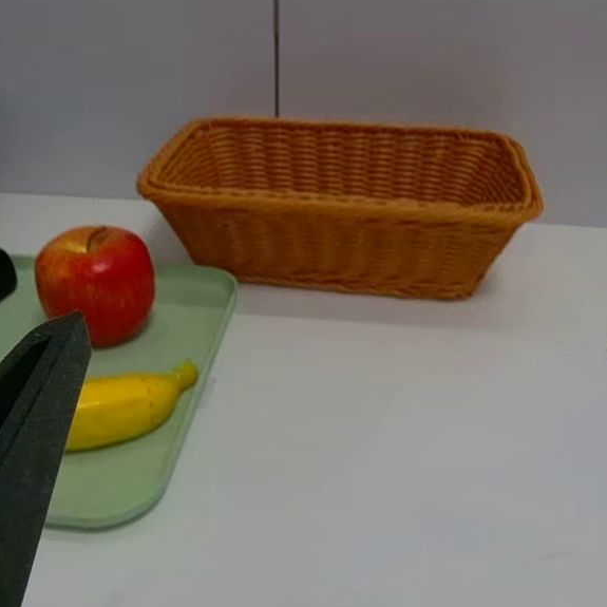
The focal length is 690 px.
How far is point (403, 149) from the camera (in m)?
0.61
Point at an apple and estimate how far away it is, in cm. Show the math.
Position in the image: (95, 266)
Opposite edges: (95, 226), (95, 346)
Apparent span = 346 - 226 = 120 px
Physical span ≈ 8.1 cm
Depth = focal length · physical span / apparent span = 690 · 8.1 / 120 = 46.6 cm
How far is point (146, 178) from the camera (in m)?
0.51
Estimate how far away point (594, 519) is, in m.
0.35
